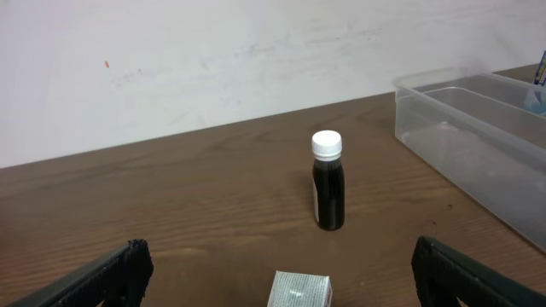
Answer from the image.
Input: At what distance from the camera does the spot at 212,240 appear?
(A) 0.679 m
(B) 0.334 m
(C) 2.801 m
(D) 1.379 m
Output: B
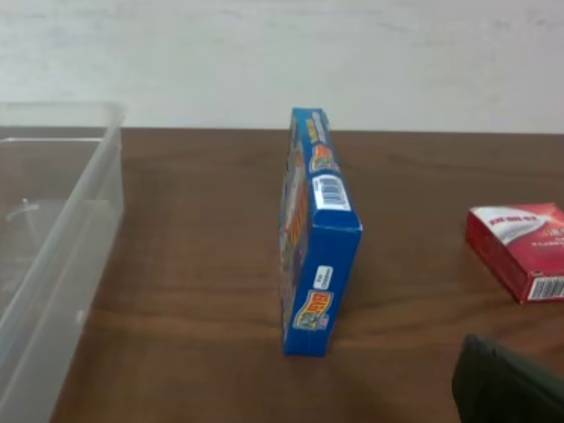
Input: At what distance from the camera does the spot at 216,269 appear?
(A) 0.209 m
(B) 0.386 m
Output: B
